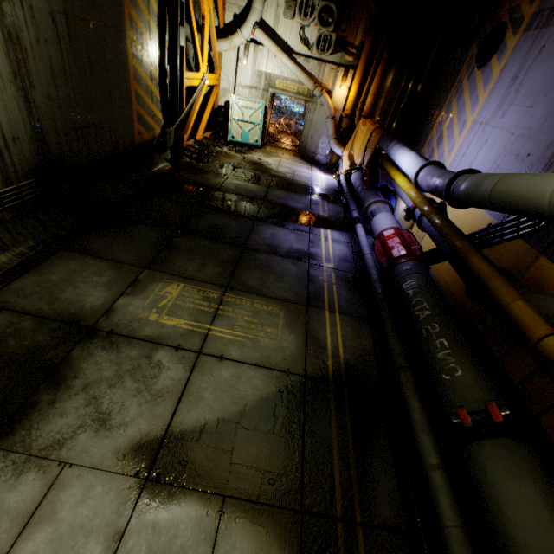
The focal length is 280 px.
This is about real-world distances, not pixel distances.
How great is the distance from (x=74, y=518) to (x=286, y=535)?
1803 mm

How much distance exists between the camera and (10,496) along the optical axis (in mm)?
2320

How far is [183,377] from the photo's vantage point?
3477 millimetres

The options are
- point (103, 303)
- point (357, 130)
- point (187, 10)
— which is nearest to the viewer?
point (103, 303)

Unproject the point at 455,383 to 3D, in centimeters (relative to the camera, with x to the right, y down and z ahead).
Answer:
(225, 135, 349)

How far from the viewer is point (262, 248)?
6371 mm

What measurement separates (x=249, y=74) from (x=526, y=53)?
35.3 ft

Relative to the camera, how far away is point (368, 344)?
4.61 meters

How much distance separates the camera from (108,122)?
6305 millimetres

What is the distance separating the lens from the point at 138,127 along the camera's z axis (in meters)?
7.52

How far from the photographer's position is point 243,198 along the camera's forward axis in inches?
335

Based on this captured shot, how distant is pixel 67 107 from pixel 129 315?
4220 mm

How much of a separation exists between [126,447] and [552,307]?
4712 mm

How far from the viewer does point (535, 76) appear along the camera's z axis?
4938 mm

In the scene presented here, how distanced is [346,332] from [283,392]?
1.68 metres

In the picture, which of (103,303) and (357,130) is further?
(357,130)

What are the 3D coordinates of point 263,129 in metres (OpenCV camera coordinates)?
(-0.70, -7.72, 14.49)

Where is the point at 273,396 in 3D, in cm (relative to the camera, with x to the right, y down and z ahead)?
(-4, 153, 353)

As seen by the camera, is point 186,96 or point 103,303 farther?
point 186,96

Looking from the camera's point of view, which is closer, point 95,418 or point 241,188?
point 95,418

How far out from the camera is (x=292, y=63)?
12125 mm

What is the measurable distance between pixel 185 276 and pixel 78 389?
238 centimetres

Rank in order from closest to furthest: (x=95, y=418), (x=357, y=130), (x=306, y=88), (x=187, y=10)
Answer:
(x=95, y=418), (x=187, y=10), (x=357, y=130), (x=306, y=88)
